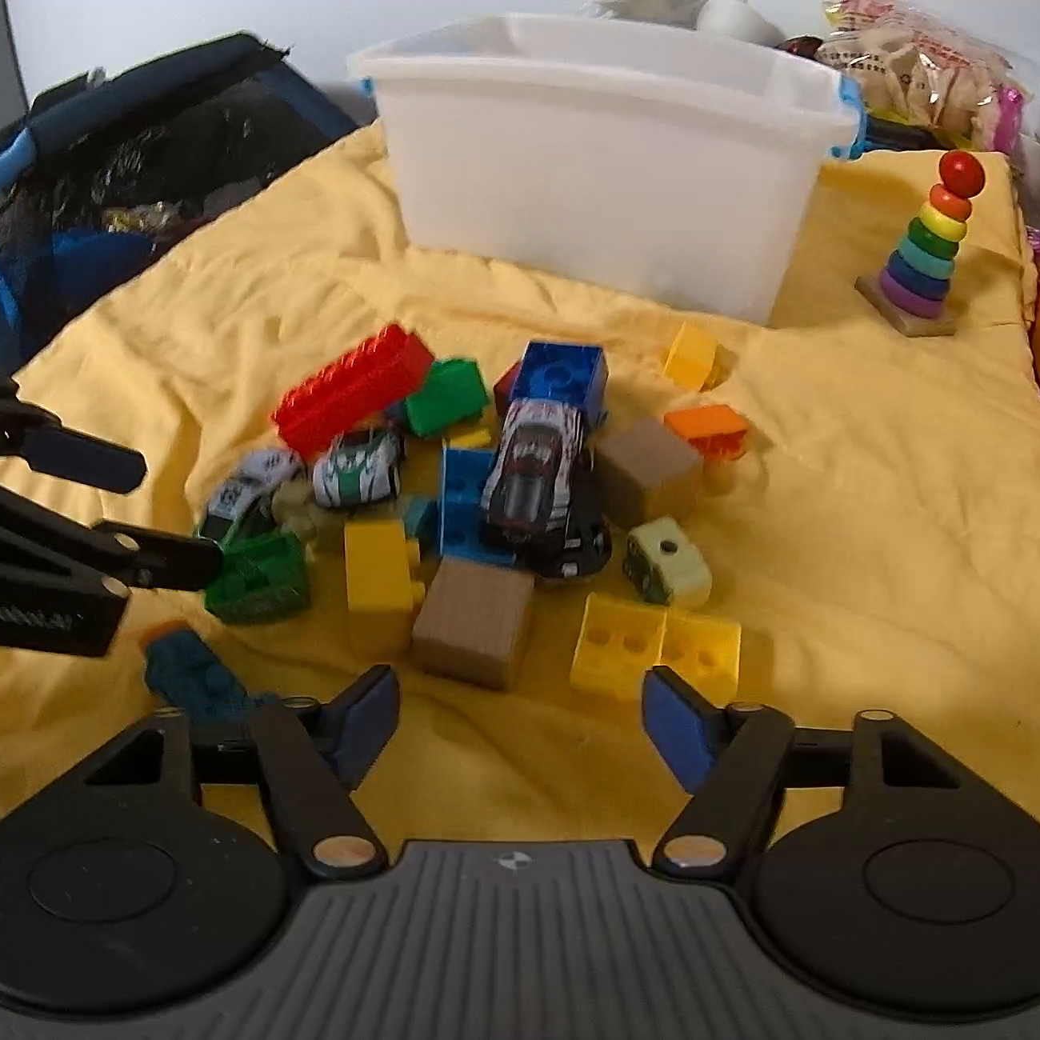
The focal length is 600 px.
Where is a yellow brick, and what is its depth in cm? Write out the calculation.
Position in the image: (693, 355)
Endpoints: (670, 347), (713, 369)
Apparent span = √((713 − 670)² + (369 − 347)²) = 48 px
Physical span ≈ 2.1 cm
Distance = focal length × physical span / apparent span = 600 × 2.1 / 48 = 26.2 cm
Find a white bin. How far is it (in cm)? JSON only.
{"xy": [653, 160], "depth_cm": 23.3}
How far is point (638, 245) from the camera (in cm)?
27.9
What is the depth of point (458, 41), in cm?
29.4
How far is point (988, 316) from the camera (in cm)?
30.5
